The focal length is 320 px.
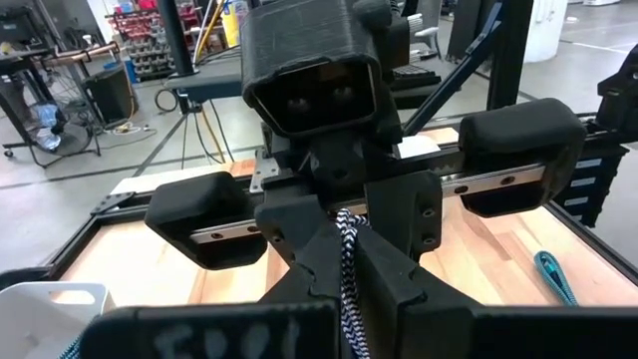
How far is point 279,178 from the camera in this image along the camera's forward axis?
0.15m

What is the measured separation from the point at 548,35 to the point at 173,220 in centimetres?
490.8

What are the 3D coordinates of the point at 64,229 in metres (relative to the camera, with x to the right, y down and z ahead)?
(-1.752, 0.324, 2.171)

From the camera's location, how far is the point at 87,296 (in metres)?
0.36

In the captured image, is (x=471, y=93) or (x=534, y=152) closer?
(x=534, y=152)

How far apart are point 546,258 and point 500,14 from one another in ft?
1.16

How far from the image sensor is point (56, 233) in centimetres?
213.4

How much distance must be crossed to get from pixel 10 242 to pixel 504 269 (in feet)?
9.39

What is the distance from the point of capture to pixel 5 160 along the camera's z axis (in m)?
3.36

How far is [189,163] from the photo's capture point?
9.118ft

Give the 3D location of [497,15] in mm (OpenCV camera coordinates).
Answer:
(262, -249, 476)

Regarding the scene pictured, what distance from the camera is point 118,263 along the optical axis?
0.50m

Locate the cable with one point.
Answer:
(347, 253)

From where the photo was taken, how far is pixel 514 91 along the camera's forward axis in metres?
0.53

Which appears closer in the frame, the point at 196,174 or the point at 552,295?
the point at 552,295

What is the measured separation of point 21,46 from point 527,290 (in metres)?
4.53

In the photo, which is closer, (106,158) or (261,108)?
(261,108)

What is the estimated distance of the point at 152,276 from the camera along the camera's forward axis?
46.1 centimetres
